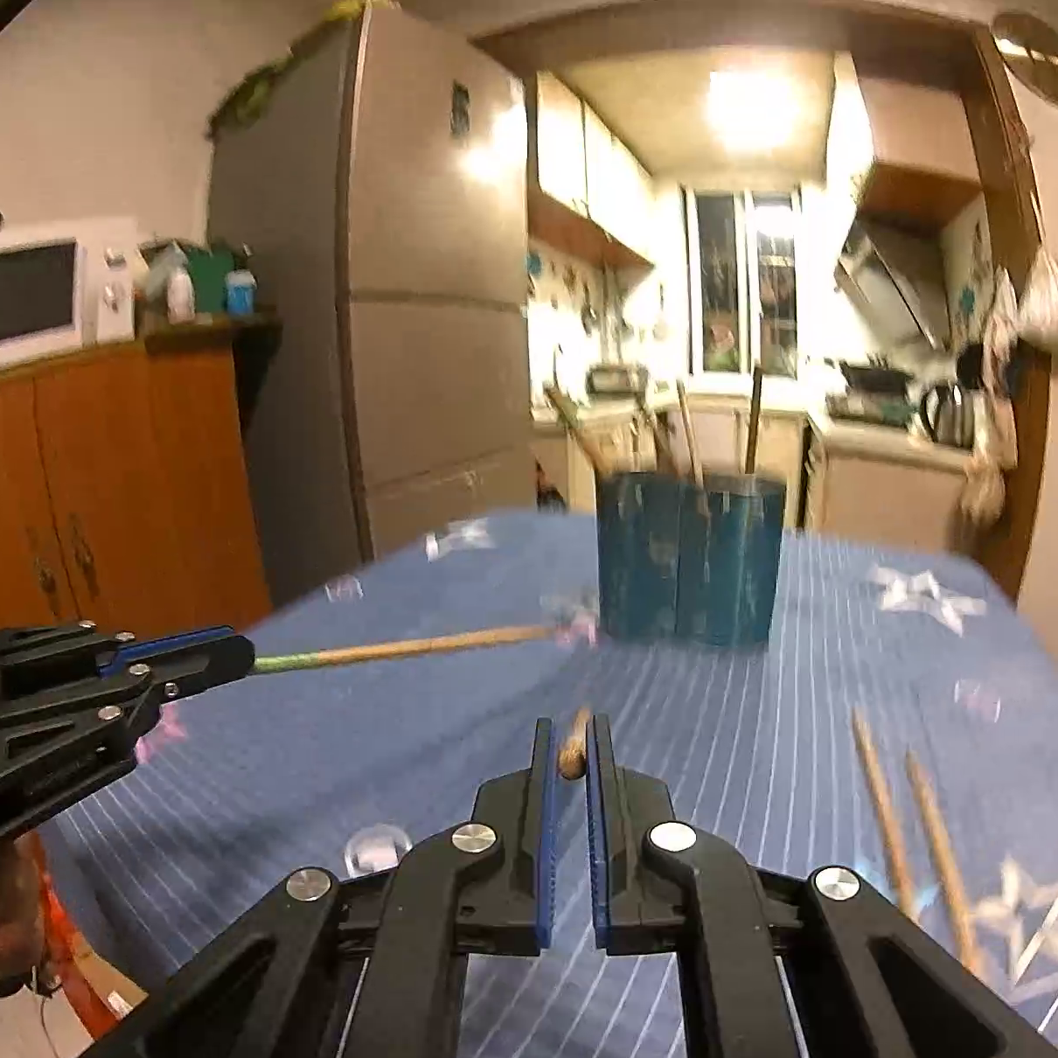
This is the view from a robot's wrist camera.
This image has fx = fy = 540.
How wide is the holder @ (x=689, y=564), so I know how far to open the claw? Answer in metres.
0.145 metres

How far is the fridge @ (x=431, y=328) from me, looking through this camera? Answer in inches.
36.0 inches

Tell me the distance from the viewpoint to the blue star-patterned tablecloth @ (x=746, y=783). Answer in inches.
11.0 inches

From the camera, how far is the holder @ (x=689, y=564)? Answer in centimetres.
39.9 centimetres

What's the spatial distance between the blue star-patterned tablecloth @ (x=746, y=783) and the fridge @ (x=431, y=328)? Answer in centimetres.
94.8 centimetres

